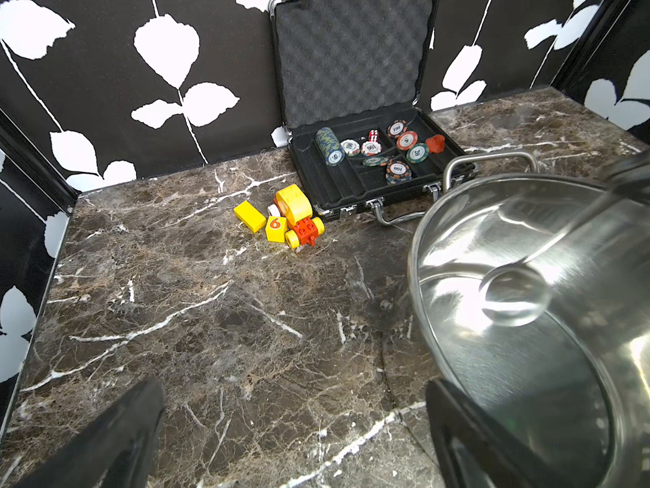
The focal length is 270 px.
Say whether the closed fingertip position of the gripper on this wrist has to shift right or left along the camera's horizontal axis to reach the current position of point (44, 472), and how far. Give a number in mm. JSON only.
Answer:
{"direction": "left", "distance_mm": 47}

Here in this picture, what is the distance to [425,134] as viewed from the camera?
58.2 cm

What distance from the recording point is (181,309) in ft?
1.243

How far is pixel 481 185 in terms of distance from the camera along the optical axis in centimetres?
29.4

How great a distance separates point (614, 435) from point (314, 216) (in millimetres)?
409

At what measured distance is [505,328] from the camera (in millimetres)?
378

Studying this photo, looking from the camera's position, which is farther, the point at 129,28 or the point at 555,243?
the point at 129,28

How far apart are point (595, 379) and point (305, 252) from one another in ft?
1.195

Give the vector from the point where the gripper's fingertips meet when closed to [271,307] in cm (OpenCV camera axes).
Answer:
(-6.7, 3.6, 29.0)

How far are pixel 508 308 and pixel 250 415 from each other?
34.4 centimetres

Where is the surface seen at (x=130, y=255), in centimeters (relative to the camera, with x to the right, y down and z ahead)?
(-32.9, 1.8, 42.6)

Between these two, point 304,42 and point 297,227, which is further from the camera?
point 304,42

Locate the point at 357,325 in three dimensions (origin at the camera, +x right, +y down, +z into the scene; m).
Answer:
(0.041, 0.101, 0.378)

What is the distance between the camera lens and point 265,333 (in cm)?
36.6

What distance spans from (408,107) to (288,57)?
0.277 meters

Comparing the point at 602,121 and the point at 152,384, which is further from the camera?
the point at 602,121

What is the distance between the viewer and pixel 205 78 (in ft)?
1.524

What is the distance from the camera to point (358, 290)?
0.406 metres

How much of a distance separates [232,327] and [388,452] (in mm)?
226

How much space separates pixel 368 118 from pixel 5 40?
60.1 cm

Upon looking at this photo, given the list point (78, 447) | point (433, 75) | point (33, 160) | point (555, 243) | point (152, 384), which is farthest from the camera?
point (433, 75)

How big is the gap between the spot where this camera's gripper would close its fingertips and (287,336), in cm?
28.1

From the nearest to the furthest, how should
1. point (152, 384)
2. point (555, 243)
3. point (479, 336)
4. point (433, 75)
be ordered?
point (152, 384)
point (555, 243)
point (479, 336)
point (433, 75)

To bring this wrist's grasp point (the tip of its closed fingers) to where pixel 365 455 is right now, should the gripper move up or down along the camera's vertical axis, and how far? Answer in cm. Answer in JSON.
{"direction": "down", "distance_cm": 16.0}

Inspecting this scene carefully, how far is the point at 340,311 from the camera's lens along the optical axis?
0.389 meters

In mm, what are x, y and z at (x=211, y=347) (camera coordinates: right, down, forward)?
(-154, 128, 353)

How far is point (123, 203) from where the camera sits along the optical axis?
1.608 ft
